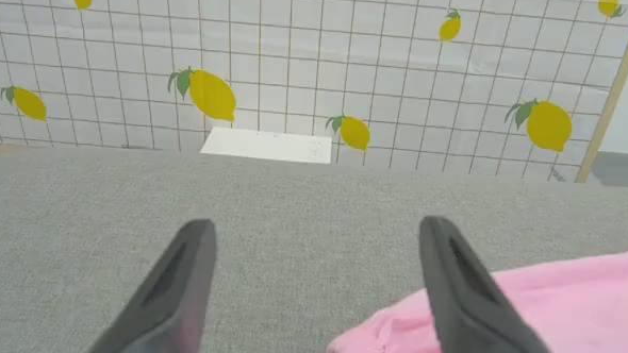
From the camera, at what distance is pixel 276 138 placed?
93.5cm

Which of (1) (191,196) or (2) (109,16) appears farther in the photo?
(2) (109,16)

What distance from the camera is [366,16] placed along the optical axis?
0.844 m

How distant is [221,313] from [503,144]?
781 mm

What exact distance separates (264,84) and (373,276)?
65.4cm

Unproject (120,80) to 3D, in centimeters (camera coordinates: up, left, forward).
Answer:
(17.0, 34.0, 91.4)

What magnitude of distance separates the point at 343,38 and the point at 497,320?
0.808 m

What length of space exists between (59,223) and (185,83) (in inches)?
24.01

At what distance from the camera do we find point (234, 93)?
0.919m

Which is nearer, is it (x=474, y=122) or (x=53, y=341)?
(x=53, y=341)

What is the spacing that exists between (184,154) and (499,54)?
2.020ft

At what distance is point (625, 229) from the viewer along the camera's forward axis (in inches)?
14.64

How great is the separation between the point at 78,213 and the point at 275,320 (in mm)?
169

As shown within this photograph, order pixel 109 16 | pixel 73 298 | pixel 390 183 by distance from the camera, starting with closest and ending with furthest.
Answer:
pixel 73 298
pixel 390 183
pixel 109 16

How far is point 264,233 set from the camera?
336 millimetres

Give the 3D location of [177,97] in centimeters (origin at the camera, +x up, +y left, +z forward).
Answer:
(14.1, 24.4, 92.7)

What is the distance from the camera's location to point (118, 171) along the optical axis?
1.333 feet

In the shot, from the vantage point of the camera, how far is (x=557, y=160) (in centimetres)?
95.0

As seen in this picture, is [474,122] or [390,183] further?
[474,122]

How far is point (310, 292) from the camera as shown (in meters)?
0.289

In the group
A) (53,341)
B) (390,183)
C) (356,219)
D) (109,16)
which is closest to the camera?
(53,341)

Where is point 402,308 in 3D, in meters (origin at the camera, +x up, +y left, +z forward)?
(-0.064, -0.042, 0.253)

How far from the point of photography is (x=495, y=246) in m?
0.338
